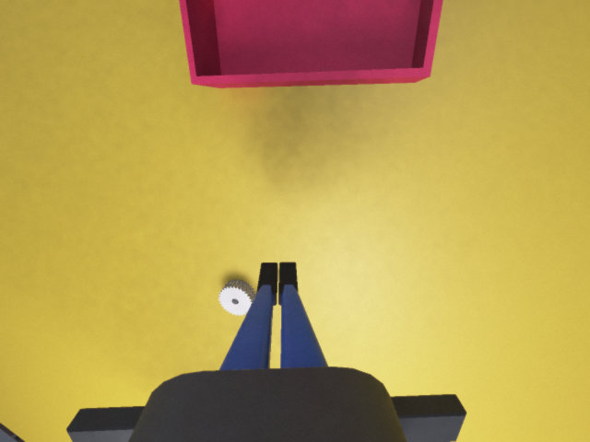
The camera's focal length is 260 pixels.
**how far away is the gear at (x=237, y=296) from the camera in this shot**
21.8 cm

**how far away is the spot at (x=487, y=425) from the camera in this shot**
23.3 cm

**how far away is the spot at (x=465, y=328) from the camera in this shot**
19.9 cm

**how far away is the spot at (x=269, y=186) from the camera in this shot**
18.6 cm

**how far away is the spot at (x=473, y=238) from the camera in this shot**
17.2 cm

